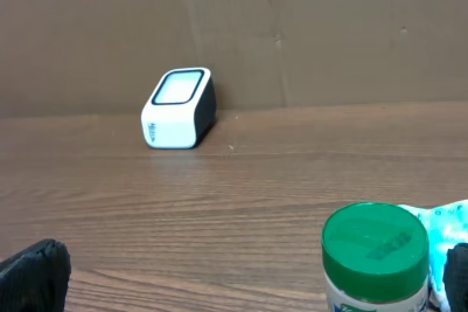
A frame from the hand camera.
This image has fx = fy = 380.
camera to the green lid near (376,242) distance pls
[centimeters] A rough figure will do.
Estimated at 23 cm.
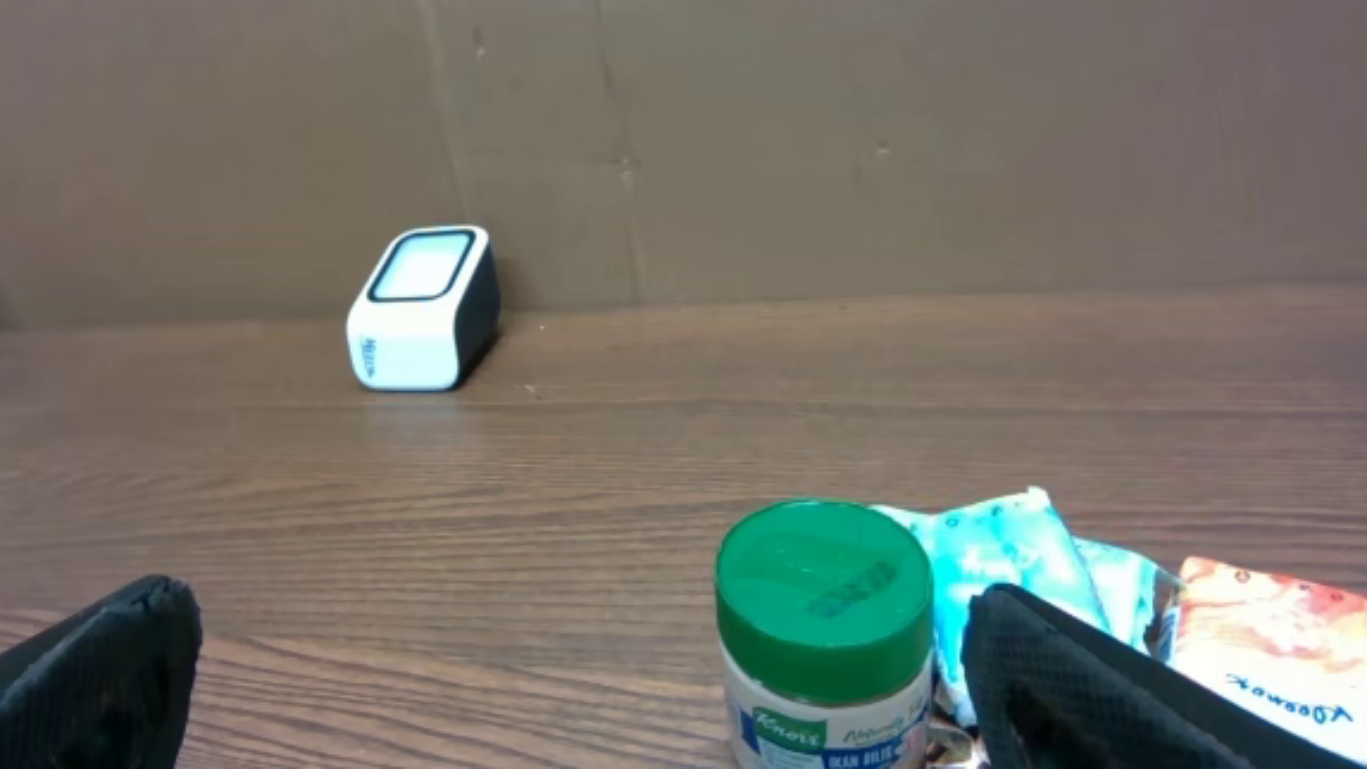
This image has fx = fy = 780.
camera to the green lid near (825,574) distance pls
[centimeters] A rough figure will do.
Estimated at 23 cm.
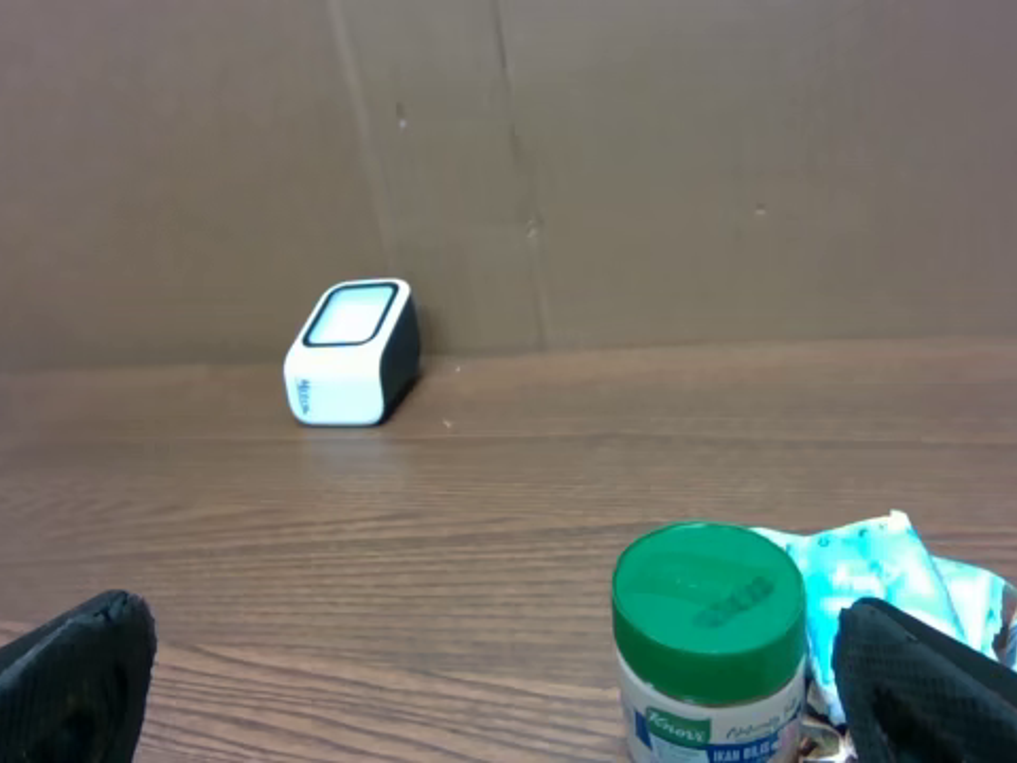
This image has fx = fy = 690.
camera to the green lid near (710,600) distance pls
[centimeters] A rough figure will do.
Estimated at 23 cm.
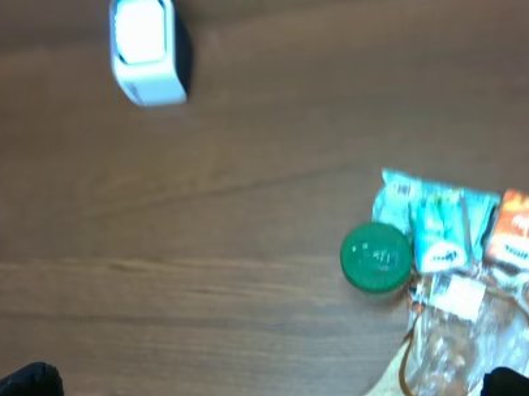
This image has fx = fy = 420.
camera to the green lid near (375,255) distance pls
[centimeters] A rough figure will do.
Estimated at 39 cm.
